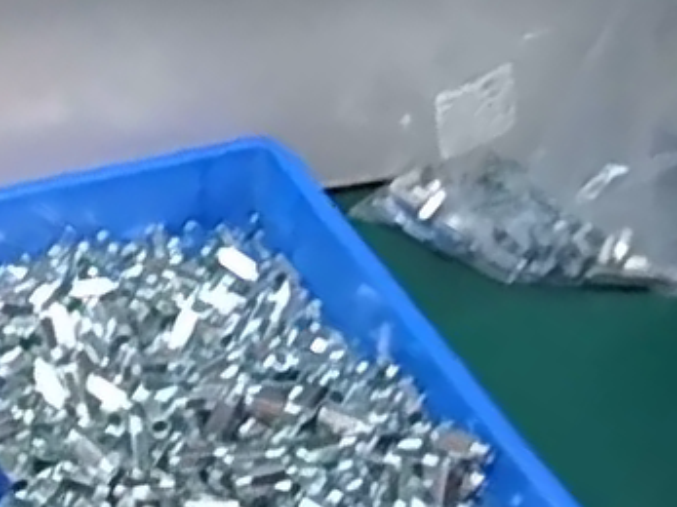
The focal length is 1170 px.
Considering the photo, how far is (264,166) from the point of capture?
0.710 meters

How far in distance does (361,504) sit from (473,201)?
26.5 cm

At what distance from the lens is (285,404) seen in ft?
1.788

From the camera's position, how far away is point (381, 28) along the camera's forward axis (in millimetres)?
697

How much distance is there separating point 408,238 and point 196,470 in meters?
0.262

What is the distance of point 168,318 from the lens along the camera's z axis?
61.0cm

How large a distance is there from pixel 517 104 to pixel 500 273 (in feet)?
0.344

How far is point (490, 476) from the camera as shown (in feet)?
1.806

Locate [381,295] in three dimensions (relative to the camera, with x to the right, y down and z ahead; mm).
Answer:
(23, 23, 658)

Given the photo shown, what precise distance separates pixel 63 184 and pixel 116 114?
0.177 feet

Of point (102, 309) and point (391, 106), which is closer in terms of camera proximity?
point (102, 309)

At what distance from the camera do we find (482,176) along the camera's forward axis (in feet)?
2.371

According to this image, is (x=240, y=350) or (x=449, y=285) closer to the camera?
(x=240, y=350)

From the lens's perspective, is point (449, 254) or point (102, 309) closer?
point (102, 309)

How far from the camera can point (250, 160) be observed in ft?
2.327

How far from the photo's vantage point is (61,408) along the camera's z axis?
0.557 m

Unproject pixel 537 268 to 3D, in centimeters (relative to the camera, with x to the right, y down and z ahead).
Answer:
(12.1, 0.8, 73.4)

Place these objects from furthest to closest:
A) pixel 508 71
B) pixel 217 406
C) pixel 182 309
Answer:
pixel 508 71 > pixel 182 309 > pixel 217 406

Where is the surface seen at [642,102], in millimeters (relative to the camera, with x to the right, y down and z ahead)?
(178, -90, 708)

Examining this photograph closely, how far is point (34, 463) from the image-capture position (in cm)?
53.0

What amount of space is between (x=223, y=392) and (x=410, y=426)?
3.59 inches

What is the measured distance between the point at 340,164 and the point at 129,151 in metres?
0.141

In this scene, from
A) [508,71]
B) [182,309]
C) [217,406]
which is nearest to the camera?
[217,406]
